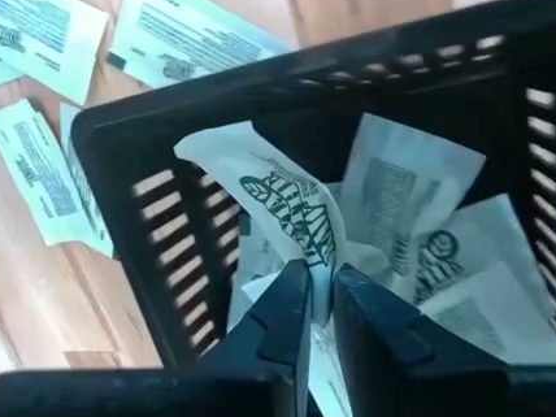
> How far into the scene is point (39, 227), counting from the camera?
around 20.3 cm
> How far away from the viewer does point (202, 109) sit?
around 9.3 cm
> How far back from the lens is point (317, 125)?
around 13.5 cm
